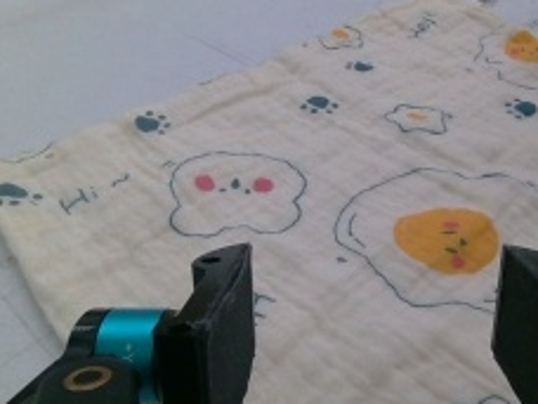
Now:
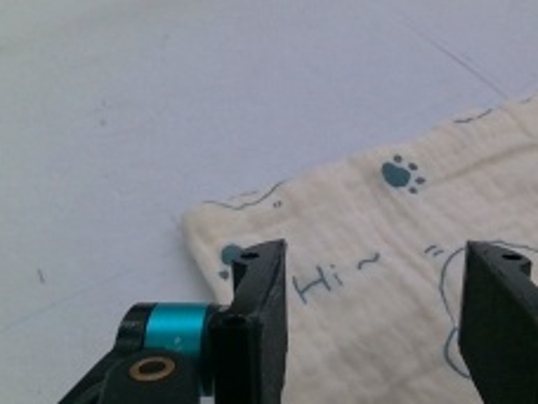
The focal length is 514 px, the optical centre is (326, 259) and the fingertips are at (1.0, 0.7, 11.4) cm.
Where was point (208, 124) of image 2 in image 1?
out of view
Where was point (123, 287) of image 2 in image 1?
out of view
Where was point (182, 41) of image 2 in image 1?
out of view
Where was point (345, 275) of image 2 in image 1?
[101, 191]
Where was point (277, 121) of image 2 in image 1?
[54, 102]
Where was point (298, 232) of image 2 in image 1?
[65, 171]
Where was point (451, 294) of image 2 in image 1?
[178, 186]
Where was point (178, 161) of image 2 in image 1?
out of view
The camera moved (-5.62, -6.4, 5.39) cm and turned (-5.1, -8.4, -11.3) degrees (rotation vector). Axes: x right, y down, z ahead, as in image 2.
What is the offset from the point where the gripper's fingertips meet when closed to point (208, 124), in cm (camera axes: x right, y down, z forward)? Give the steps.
Same point in image 1: out of view, so can't triangulate
Depth by eye ≈ 19.5 cm
Right of the camera = (x − centre x) × depth ÷ focal length = (208 − 326) × 19.5 ÷ 514 = -4.5 cm
Down from the camera = (y − centre y) × depth ÷ focal length = (124 − 259) × 19.5 ÷ 514 = -5.1 cm
Offset = (right, down, depth) − fingertips = (-4.5, -5.1, 19.5) − (1.0, 0.7, 11.4) = (-5.5, -5.8, 8.1) cm
Between the fingers? no
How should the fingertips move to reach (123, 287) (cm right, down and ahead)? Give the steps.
Same point in image 1: out of view, so can't triangulate
Depth by eye ≈ 14.9 cm
Right of the camera = (x − centre x) × depth ÷ focal length = (123 − 326) × 14.9 ÷ 514 = -5.9 cm
Down from the camera = (y − centre y) × depth ÷ focal length = (287 − 259) × 14.9 ÷ 514 = 0.8 cm
Offset = (right, down, depth) − fingertips = (-5.9, 0.8, 14.9) − (1.0, 0.7, 11.4) = (-6.9, 0.1, 3.5) cm
Between the fingers? no
